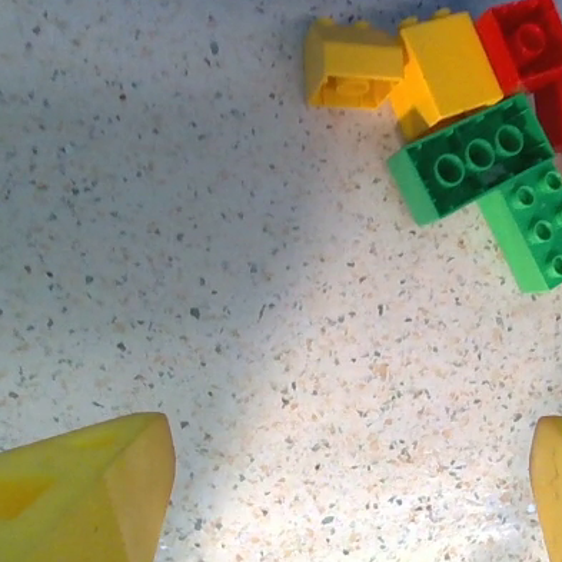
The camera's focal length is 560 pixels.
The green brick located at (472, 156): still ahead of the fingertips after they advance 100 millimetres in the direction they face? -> Yes
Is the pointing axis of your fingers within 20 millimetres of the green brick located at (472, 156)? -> No
